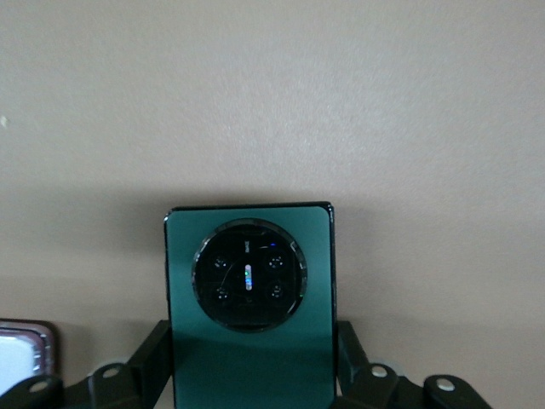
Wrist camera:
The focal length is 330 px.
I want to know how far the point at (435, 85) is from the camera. 156 mm
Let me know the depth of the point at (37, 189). 157 mm
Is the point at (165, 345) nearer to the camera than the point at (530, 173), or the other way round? The point at (165, 345)
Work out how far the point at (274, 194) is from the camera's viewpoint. 160 mm
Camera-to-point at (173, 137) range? 156 mm
